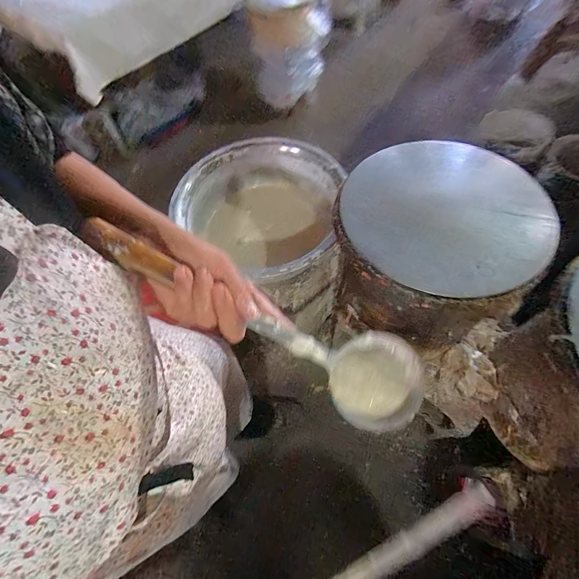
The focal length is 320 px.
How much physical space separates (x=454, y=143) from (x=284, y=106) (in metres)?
2.007

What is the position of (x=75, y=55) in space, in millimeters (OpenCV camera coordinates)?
(-999, -1095, 1491)

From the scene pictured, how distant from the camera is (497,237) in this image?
0.591 m

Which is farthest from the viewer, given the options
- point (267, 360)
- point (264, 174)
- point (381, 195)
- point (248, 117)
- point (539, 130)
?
point (248, 117)

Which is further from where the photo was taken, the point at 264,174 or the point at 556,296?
the point at 264,174

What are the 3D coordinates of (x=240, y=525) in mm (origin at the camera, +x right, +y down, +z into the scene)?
(-157, 758, 1025)

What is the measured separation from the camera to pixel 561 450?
0.618 metres

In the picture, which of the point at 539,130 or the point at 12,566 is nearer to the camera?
the point at 12,566

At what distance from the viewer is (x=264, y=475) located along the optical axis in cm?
117.4

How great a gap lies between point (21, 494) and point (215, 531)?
102.6 cm

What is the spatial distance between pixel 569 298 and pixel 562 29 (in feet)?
4.767

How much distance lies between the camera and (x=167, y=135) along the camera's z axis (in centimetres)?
243.5

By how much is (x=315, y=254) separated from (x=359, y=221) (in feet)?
0.509

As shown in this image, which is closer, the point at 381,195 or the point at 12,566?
the point at 12,566

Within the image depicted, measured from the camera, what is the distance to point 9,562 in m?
0.179

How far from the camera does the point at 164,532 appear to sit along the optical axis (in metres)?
0.421

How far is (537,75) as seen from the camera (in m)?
1.467

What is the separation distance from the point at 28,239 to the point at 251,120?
245.4cm

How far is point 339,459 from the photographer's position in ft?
4.191

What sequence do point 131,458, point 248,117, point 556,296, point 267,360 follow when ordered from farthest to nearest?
1. point 248,117
2. point 267,360
3. point 556,296
4. point 131,458

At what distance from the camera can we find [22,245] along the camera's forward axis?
0.666 feet

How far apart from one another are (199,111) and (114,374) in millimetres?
2640

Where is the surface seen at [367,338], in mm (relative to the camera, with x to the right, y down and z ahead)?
(89, 56, 362)
